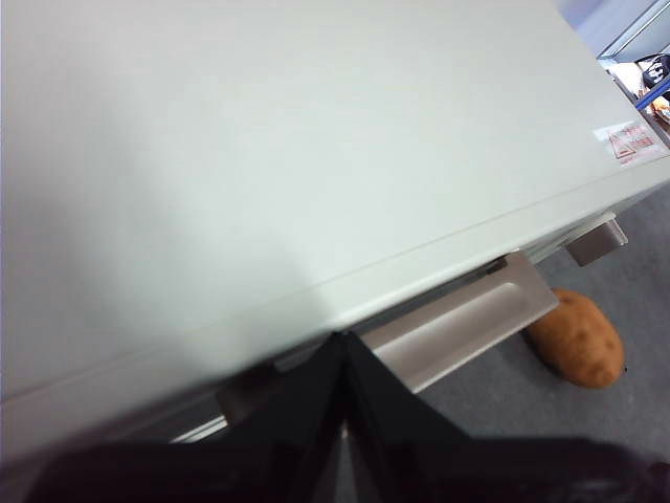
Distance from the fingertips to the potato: 33 cm.
